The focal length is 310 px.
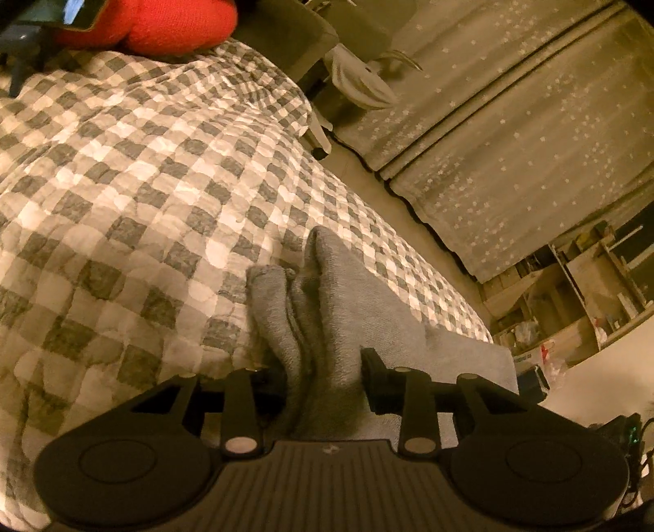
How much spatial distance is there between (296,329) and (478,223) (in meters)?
2.103

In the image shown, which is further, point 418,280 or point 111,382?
point 418,280

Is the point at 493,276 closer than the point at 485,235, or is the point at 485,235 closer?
the point at 485,235

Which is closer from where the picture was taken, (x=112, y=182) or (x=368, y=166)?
(x=112, y=182)

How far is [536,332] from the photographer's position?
172.2cm

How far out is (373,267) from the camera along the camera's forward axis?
0.297m

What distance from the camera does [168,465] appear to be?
4.8 centimetres

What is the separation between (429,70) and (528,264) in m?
1.600

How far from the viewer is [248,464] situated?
0.173 ft

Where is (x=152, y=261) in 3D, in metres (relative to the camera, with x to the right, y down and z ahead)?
(-0.087, -0.011, 0.132)

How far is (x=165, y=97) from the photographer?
0.652 ft

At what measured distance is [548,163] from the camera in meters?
1.515

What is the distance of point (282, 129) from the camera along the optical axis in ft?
1.064

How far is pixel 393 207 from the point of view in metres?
1.802

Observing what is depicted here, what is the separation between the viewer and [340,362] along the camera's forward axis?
123 millimetres

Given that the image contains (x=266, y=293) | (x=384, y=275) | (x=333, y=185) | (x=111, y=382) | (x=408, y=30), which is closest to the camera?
(x=111, y=382)

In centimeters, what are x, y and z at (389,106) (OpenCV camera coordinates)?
(27.2, -80.1, 118.8)

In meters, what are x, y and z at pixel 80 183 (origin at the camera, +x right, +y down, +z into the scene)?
(-0.135, -0.054, 0.117)

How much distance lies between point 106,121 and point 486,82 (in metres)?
1.883

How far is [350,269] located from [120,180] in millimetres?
145

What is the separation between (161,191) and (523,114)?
2.028 meters

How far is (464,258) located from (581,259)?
113.5 centimetres

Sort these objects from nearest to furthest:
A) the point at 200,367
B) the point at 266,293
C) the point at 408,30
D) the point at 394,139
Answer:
the point at 200,367, the point at 266,293, the point at 408,30, the point at 394,139
